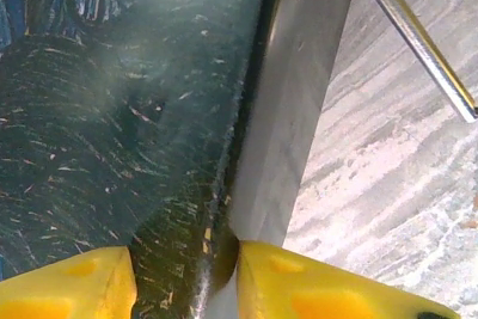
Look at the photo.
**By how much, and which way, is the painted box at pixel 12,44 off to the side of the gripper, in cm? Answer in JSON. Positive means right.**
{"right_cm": -3.5}

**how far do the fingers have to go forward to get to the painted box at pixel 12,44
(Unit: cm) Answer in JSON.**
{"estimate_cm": 2.2}

